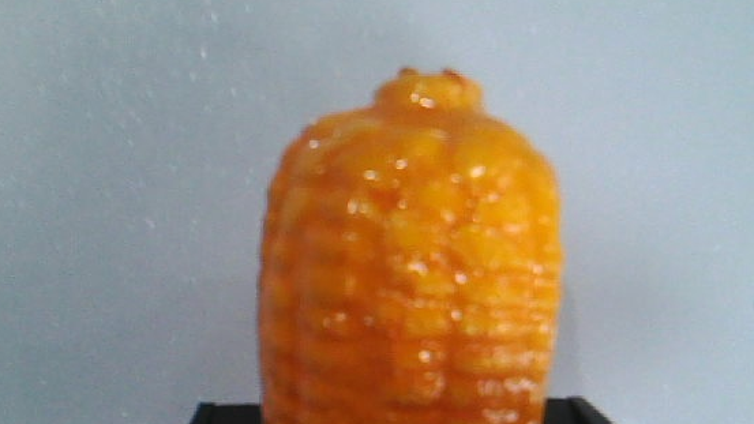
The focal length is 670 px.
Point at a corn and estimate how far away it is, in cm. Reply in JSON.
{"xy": [411, 251], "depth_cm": 7.9}
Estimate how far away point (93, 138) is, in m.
0.121
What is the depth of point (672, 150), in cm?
12.5
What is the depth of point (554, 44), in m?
0.122
